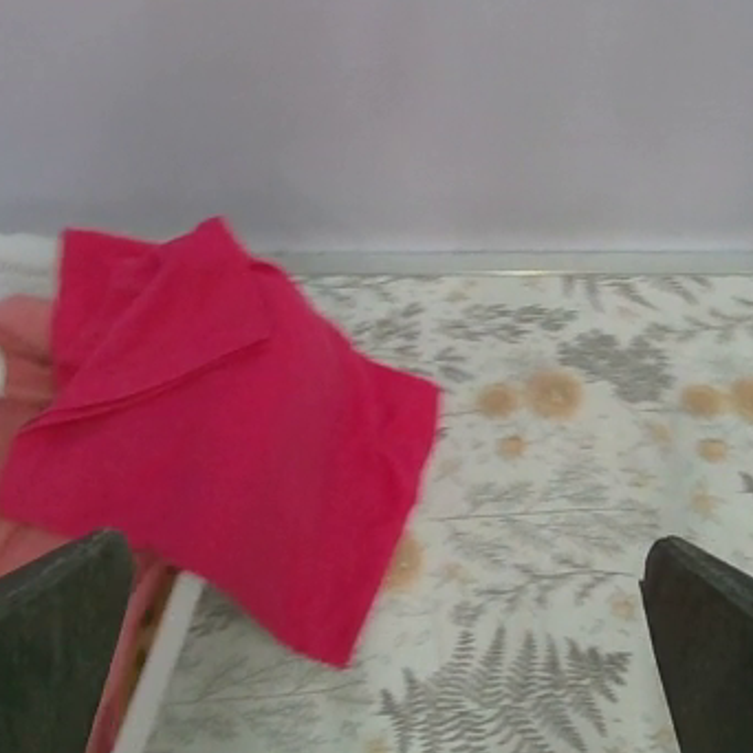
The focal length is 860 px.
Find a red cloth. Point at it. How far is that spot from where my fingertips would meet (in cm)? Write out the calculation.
Where the fingertips would meet: pixel (375, 553), depth ≈ 14.9 cm
Red cloth: pixel (219, 428), depth ≈ 47.5 cm
Forward = object depth − fingertip depth = 47.5 − 14.9 = 32.6 cm
Right of the fingertips ≈ -9.5 cm
Down from the fingertips ≈ -2.8 cm
Distance = √(forward² + right² + down²) = √(32.6² + (-9.5)² + (-2.8)²) = 34.1 cm
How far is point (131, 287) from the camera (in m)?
0.516
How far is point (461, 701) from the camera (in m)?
0.521
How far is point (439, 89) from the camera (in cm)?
55.4
